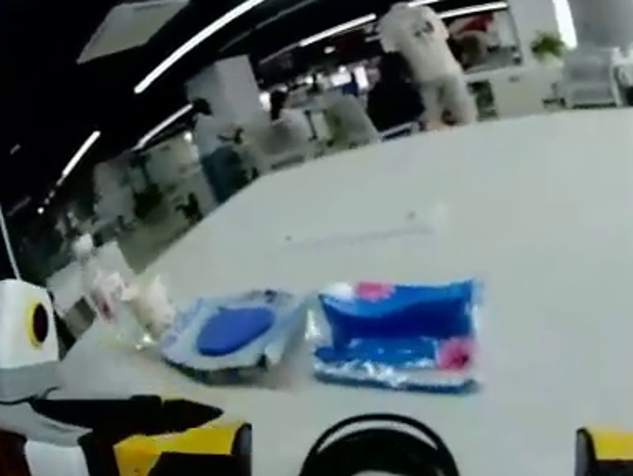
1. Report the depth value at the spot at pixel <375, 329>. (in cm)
Maybe 25.4 cm.
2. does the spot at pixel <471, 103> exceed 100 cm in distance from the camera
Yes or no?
yes
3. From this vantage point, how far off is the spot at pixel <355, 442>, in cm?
Depth: 18.3 cm.
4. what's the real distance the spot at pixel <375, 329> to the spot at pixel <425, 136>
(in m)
They're about 0.756 m apart.
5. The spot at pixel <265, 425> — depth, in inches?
The camera is 9.2 in from the spot at pixel <265, 425>.
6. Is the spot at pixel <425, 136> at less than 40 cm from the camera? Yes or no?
no
